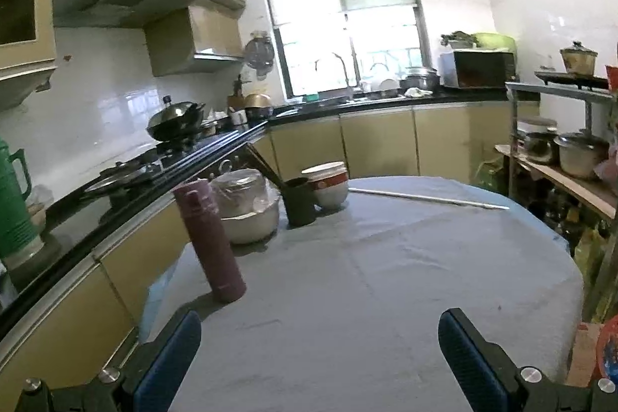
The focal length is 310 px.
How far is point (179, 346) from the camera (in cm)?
9.4
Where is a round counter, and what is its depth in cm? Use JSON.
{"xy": [368, 308], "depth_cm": 45.8}
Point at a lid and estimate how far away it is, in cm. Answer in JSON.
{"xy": [241, 177], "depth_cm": 69.2}
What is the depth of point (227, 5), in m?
1.730
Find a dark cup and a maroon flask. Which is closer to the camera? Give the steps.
Dark cup: at (299, 203), depth ≈ 74.8 cm
Maroon flask: at (211, 240), depth ≈ 48.7 cm
Depths: 48.7 < 74.8
Answer: maroon flask
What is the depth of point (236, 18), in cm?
193.3
